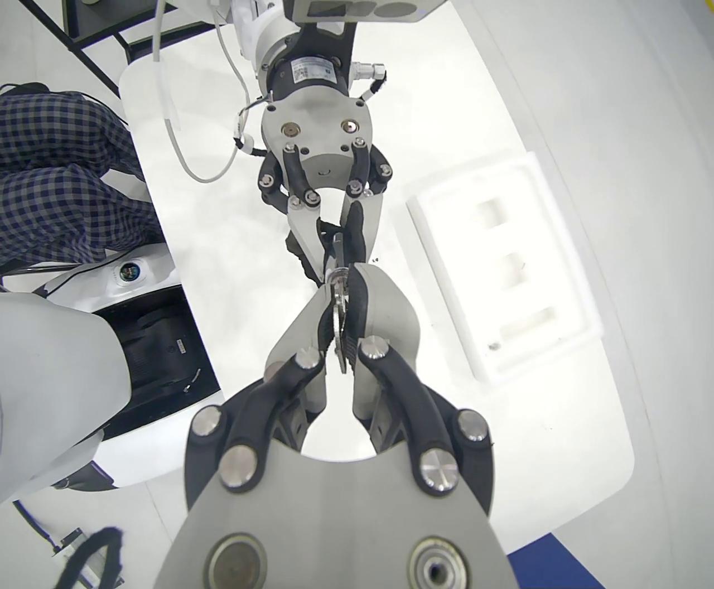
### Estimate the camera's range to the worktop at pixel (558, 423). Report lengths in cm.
41.5 centimetres

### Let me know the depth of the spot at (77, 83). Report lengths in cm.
103.6 centimetres

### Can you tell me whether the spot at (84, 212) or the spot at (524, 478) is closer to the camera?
The spot at (524, 478)

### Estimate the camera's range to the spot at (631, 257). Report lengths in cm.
106.3 centimetres

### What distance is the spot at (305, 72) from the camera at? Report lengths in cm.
17.5 centimetres

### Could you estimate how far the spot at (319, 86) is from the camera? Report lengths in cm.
17.5 centimetres

